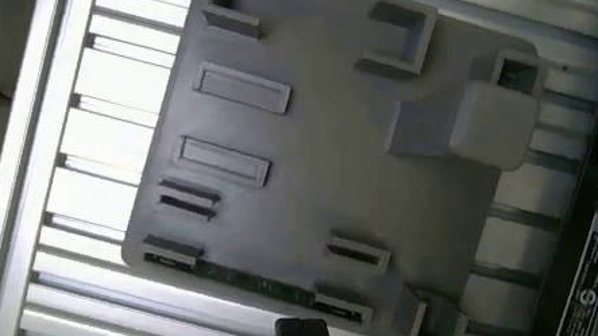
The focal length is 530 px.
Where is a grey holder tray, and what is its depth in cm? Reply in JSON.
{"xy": [286, 192], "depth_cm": 33.4}
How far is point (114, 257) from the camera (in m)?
0.35
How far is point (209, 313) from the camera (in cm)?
34.9
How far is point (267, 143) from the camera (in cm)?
33.3
